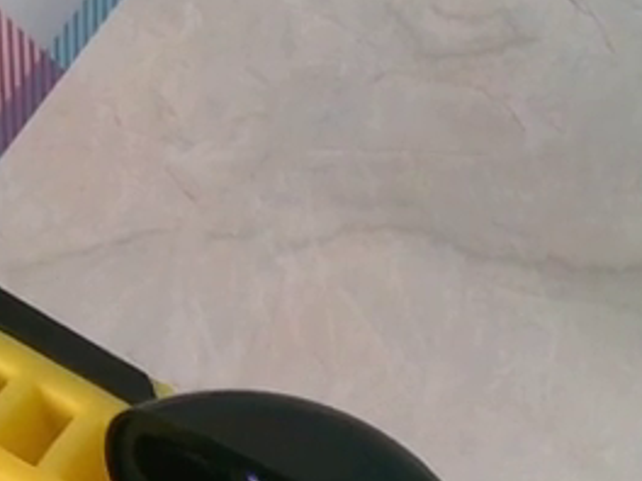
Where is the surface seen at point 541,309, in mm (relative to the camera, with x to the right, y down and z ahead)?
(95, 31, 426)

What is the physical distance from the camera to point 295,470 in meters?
0.09

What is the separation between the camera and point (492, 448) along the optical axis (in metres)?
0.40

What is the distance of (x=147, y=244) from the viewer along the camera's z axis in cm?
56.5

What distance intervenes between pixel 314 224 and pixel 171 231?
3.84 inches

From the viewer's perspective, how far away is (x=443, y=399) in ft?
1.40

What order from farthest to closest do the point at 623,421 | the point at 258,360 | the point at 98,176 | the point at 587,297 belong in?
the point at 98,176 > the point at 258,360 > the point at 587,297 > the point at 623,421

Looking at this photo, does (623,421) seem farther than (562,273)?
No

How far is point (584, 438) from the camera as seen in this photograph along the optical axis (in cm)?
38.9

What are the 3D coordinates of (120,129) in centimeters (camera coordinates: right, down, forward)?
(-13.3, -7.3, 63.0)

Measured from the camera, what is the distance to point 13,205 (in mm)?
648

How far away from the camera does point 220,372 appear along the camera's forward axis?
49.1 centimetres

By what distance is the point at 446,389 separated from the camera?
42.8 centimetres

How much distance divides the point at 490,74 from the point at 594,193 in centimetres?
9.6

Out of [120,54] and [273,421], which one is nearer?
[273,421]

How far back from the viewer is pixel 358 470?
0.311 ft

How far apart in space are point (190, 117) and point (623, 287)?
0.30 m

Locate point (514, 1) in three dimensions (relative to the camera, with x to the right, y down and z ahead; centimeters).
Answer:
(9.9, -12.4, 52.4)

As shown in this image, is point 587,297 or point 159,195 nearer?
point 587,297

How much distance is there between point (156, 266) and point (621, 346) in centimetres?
26.6

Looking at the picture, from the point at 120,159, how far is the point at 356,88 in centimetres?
16.7

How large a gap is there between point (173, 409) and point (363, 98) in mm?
452

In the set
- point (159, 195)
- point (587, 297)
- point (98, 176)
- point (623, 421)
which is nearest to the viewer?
point (623, 421)
